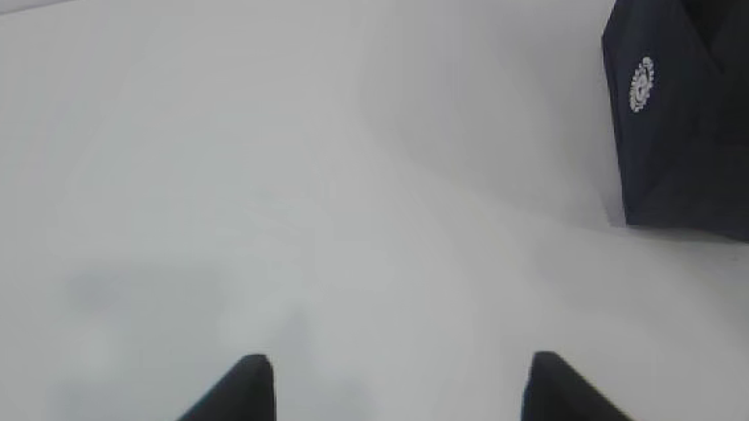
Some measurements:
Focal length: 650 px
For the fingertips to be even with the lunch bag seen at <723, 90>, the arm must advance 9.6 inches.
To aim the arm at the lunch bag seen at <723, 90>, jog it 6.8 inches to the right and 0.6 inches up.
